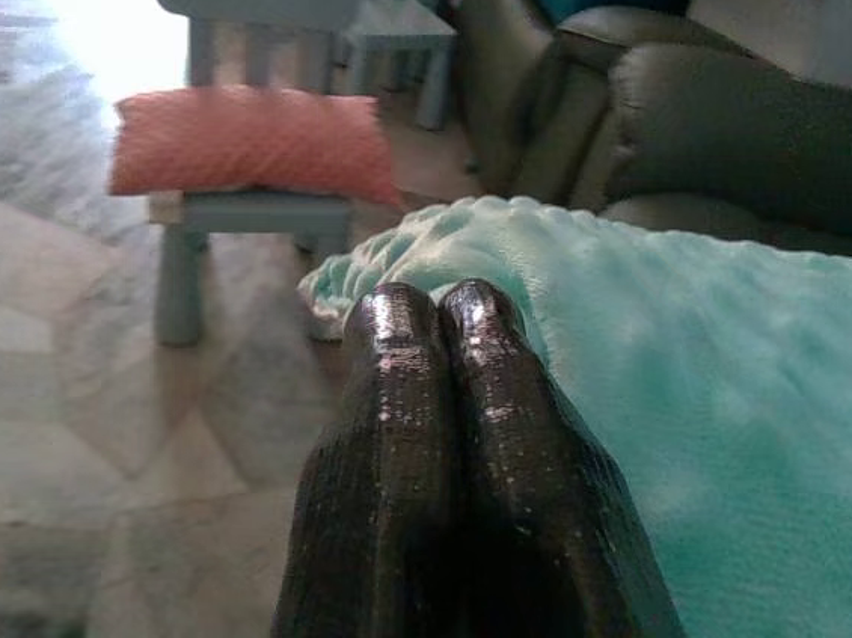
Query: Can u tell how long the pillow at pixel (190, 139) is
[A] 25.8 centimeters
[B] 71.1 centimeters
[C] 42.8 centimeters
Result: C
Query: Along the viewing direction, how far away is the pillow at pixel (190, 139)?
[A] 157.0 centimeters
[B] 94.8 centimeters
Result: B
